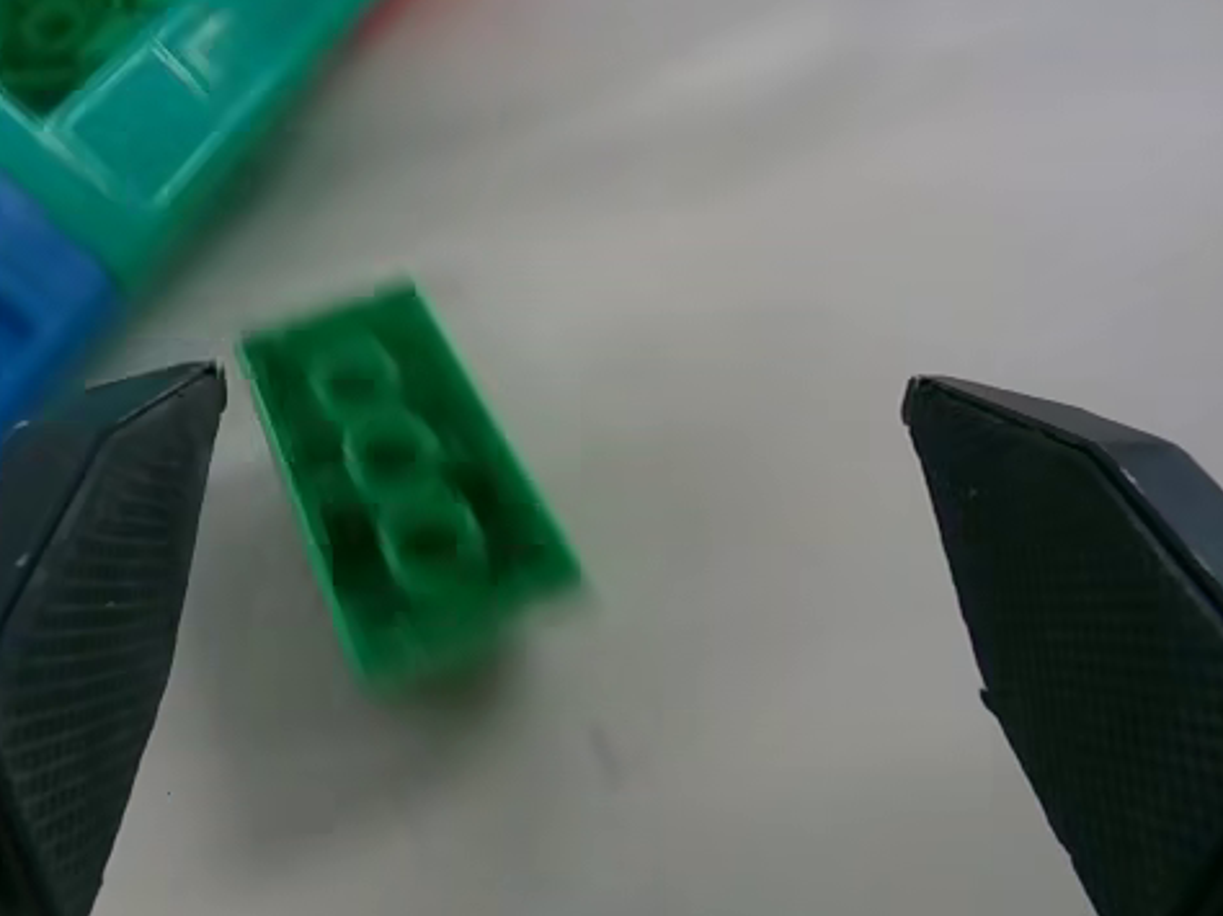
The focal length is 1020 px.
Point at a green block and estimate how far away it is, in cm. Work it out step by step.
Pixel: (403, 478)
Endpoints: (301, 521), (509, 444)
Size in pixels = sqrt((509 - 301)^2 + (521 - 444)^2) = 222 px
Real size ≈ 3.2 cm
Distance from the camera = focal length * real size / size in pixels = 1020 * 3.2 / 222 = 14.7 cm
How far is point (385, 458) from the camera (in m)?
0.149
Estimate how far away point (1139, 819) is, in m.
0.068
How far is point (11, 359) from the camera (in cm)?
15.3
